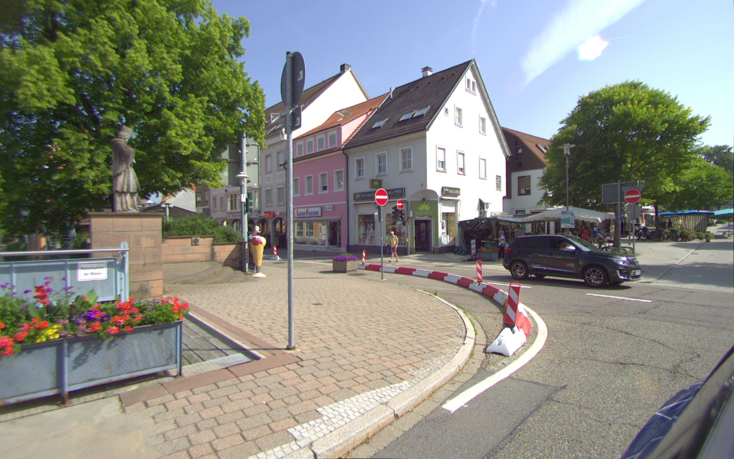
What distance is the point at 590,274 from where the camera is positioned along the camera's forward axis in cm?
1174

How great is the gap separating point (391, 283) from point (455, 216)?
50.9 ft

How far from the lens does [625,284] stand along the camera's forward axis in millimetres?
11913

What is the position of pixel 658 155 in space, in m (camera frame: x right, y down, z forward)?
(15.08, -3.43, 19.30)

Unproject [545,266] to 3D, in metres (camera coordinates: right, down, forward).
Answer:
(6.20, 1.33, 12.82)

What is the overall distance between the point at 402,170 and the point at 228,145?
38.5 feet

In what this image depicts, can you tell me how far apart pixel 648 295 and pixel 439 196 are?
50.0ft

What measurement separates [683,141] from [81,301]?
2520 cm

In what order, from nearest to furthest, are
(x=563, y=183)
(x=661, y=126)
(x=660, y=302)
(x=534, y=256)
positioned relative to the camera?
(x=660, y=302), (x=534, y=256), (x=661, y=126), (x=563, y=183)

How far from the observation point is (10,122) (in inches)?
620

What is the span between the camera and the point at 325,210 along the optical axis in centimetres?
3122

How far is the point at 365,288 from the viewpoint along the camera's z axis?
10.1 metres

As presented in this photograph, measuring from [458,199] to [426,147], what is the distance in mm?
4558

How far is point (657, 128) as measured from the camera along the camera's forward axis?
19.7 m

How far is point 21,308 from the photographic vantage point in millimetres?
5857

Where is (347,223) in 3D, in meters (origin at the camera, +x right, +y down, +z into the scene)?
(-1.14, -0.11, 29.23)

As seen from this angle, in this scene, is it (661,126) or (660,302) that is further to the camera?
(661,126)

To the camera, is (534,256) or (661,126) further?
(661,126)

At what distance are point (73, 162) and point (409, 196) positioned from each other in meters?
17.4

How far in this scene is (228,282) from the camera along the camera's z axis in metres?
11.1

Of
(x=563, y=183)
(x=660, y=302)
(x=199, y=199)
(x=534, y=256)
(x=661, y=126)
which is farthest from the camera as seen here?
(x=199, y=199)

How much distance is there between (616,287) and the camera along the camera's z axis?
11.1 m

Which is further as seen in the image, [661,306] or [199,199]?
[199,199]
